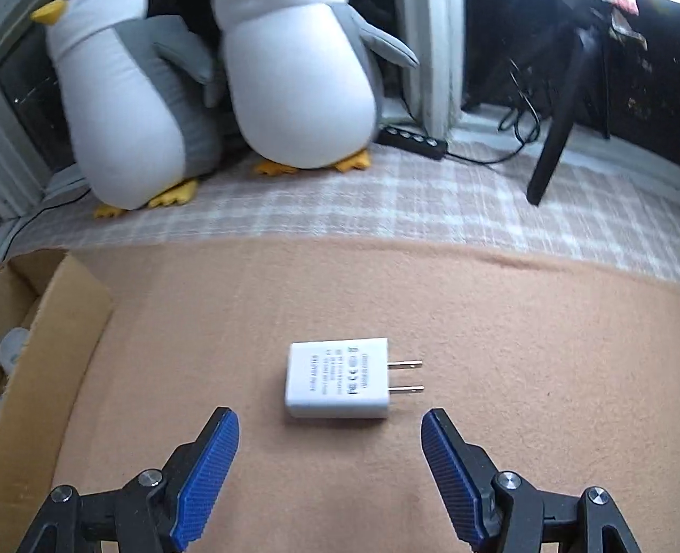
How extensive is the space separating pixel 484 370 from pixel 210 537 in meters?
0.169

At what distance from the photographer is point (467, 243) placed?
21.2 cm

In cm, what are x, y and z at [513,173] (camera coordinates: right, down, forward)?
(15.6, -9.9, 26.1)

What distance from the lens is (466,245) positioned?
212mm

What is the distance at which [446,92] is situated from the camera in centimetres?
26.7

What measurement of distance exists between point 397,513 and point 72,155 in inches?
27.46

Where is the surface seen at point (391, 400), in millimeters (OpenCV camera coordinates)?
(26, 61, 155)

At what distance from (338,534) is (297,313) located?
0.125 meters

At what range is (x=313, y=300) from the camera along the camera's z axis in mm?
198

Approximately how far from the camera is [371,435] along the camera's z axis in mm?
145

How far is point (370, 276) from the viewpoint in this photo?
204mm

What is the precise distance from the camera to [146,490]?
0.190ft

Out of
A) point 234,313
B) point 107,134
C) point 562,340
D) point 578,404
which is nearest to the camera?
point 578,404

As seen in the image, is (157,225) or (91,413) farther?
(157,225)

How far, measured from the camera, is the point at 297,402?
13.8 centimetres

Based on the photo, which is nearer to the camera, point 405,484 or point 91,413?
point 405,484

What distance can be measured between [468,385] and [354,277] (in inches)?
3.69

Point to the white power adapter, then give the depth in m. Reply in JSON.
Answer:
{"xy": [337, 379], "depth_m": 0.142}

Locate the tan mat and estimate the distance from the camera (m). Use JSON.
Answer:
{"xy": [541, 384], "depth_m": 0.147}
